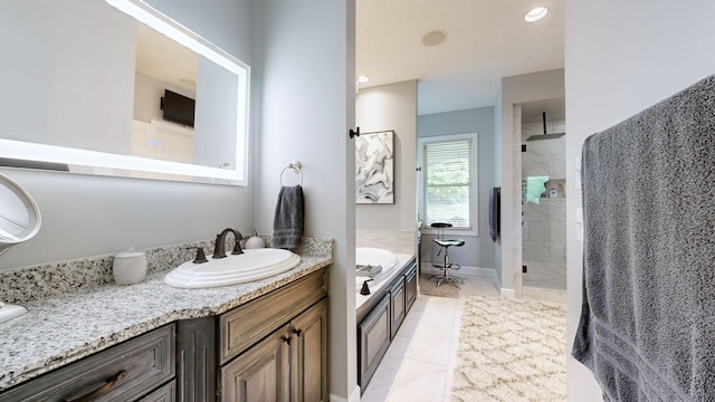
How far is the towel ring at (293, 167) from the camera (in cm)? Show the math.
Opposite edges: (299, 161), (299, 185)
True span ≈ 14.6 cm
Span in pixels = 185 − 161 = 24 px
Focal length ≈ 250 px
Distance from the camera = focal length × true span ÷ span in pixels = 250 × 14.6 ÷ 24 = 152.1 cm
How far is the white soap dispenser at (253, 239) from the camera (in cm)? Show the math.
Opposite edges: (255, 226), (255, 248)
True span ≈ 13.2 cm
Span in pixels = 248 − 226 = 22 px
Distance from the camera = focal length × true span ÷ span in pixels = 250 × 13.2 ÷ 22 = 150.0 cm
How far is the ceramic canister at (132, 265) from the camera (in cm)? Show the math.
Opposite edges: (112, 267), (147, 267)
True span ≈ 13.7 cm
Span in pixels = 147 − 112 = 35 px
Distance from the camera = focal length × true span ÷ span in pixels = 250 × 13.7 ÷ 35 = 97.9 cm
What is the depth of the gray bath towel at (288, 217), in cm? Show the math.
Opposite edges: (292, 185), (286, 249)
True span ≈ 36.7 cm
Span in pixels = √((292 − 286)² + (249 − 185)²) = 64 px
Distance from the camera = focal length × true span ÷ span in pixels = 250 × 36.7 ÷ 64 = 143.4 cm
